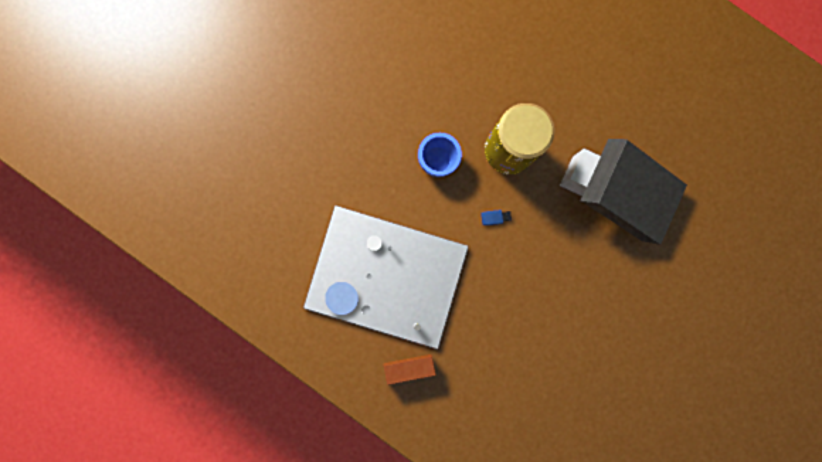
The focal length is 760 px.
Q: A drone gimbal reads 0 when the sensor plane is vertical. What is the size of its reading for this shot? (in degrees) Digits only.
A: 84
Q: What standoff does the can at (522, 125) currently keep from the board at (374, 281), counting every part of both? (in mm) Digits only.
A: 107
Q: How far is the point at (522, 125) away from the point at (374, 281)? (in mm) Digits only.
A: 273
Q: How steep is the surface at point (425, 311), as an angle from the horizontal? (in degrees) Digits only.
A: 0
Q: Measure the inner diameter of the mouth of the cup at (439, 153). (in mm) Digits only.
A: 45
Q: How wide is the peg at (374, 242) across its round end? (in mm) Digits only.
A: 19
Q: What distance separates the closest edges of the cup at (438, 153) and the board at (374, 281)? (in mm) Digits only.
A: 74
